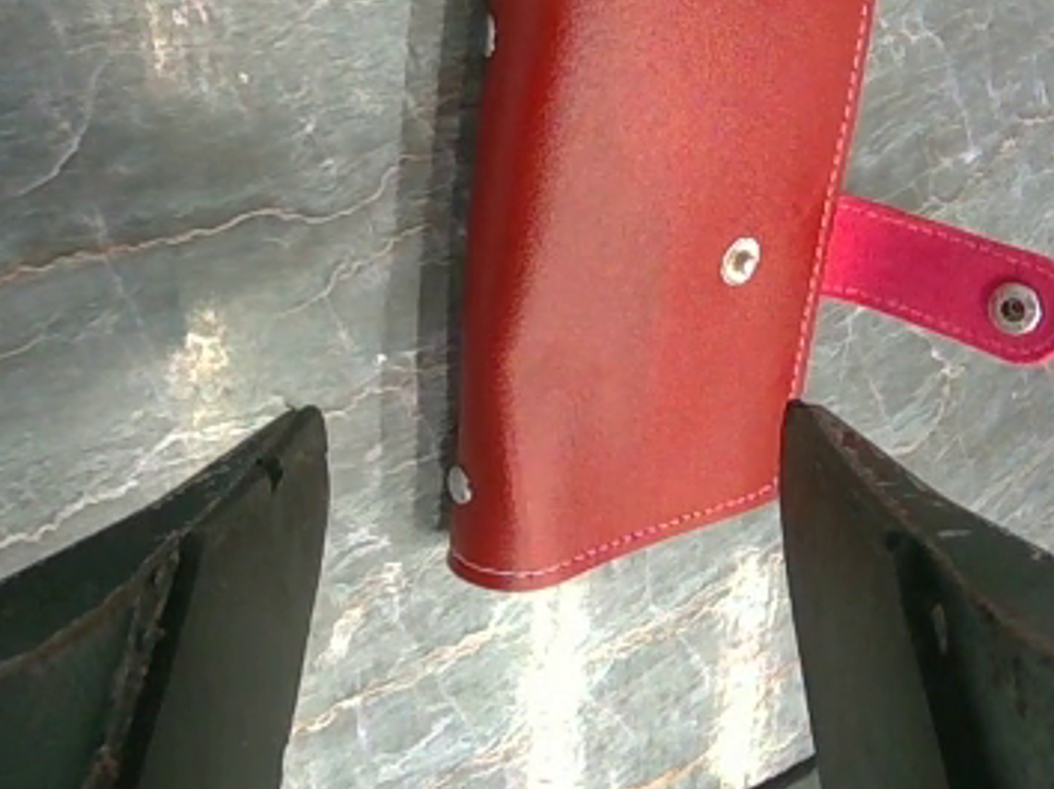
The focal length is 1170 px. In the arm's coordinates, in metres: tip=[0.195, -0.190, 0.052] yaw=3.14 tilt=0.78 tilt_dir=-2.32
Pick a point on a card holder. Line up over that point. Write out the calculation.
Card holder: pixel (653, 257)
Going straight down, the gripper lands at: (388, 338)
Offset right in the picture ≈ 0.039 m
Offset up in the picture ≈ 0.011 m
Picture right, in the arm's axes = (cos(yaw), sin(yaw)) = (cos(3.14), sin(3.14)) = (-1.000, 0.002)
Picture up, in the arm's axes = (-sin(yaw), cos(yaw)) = (-0.002, -1.000)
Move = offset right × picture right + offset up × picture up = 0.039 × (-1.000, 0.002) + 0.011 × (-0.002, -1.000) = (-0.039, -0.011) m
New position = tip + move = (0.195, -0.190) + (-0.039, -0.011) = (0.156, -0.201) m
Distance to move = √((-0.039)² + (-0.011)²) = 0.041 m
Lined up to begin with (within 0.02 m)? 0.041 ≥ 0.02, so no
